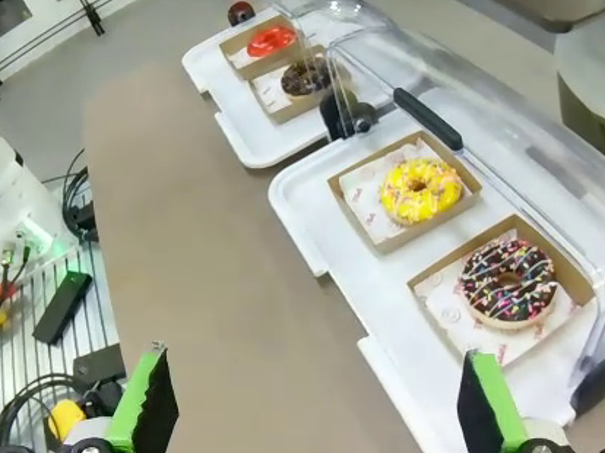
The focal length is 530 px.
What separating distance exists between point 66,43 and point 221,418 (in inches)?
170.65

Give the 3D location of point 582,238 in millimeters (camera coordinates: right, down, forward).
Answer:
(196, 10, 336)

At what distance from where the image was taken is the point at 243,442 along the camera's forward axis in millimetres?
504

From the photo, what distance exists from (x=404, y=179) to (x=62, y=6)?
4.275m

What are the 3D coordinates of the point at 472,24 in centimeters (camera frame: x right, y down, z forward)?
(79.3, -92.9, 223.8)

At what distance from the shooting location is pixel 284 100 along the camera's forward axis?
83.2cm

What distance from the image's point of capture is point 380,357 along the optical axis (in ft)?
1.623

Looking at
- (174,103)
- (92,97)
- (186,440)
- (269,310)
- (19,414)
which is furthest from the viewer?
(92,97)

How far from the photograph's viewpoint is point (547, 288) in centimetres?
46.4

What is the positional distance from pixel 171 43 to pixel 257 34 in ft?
8.226

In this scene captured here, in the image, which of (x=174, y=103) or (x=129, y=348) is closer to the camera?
(x=129, y=348)

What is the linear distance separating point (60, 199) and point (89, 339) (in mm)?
386

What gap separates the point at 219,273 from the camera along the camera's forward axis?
0.656 meters

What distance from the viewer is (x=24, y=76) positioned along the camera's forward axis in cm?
384.6

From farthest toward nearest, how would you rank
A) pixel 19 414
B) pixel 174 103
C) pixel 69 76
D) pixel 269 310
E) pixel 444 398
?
1. pixel 69 76
2. pixel 174 103
3. pixel 19 414
4. pixel 269 310
5. pixel 444 398

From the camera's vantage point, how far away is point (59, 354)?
84.3 centimetres

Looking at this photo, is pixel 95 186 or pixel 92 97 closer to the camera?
pixel 95 186

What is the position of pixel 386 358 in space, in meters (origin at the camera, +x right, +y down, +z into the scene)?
(0.081, 0.127, 0.492)

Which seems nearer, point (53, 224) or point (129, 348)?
point (129, 348)

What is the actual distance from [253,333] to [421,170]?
271 mm

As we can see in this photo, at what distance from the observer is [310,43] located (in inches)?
25.33

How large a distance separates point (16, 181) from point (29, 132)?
2.554 metres

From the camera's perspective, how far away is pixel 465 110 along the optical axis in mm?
449
